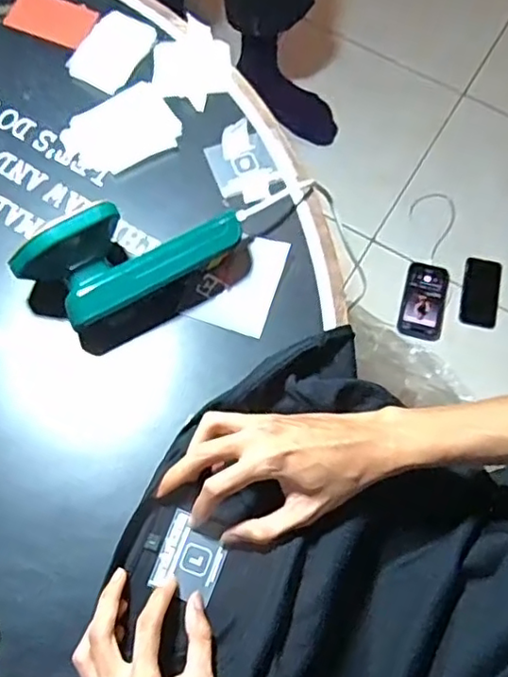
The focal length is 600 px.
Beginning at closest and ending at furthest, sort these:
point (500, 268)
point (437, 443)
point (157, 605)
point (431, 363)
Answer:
point (157, 605) < point (437, 443) < point (431, 363) < point (500, 268)

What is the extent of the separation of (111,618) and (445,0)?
1496 mm

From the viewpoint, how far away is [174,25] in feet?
2.25

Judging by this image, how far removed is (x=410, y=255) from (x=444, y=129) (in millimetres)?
309

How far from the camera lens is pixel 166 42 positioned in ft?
2.20

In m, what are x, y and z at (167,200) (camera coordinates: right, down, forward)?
(-0.084, -0.124, 0.595)

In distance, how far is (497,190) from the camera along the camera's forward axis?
134.6 cm

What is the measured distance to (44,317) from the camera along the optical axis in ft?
1.75

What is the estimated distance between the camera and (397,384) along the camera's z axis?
970 millimetres

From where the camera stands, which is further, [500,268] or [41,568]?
[500,268]

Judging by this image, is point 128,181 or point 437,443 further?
point 128,181

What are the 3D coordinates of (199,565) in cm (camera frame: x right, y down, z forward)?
(-4.2, 17.8, 44.8)

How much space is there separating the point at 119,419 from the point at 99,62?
1.207 feet

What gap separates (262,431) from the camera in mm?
449

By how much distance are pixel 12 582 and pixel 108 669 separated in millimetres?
116

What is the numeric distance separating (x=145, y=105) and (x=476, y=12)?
1127mm

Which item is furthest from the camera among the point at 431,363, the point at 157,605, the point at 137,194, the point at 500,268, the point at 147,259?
the point at 500,268

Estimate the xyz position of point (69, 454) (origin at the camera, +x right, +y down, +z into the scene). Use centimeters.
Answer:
(-15.7, 9.8, 48.8)

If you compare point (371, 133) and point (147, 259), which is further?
point (371, 133)

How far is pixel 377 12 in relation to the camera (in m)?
1.46

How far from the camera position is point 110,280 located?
20.06 inches

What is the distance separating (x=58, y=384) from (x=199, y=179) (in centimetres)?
23.8

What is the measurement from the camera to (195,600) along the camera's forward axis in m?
0.43
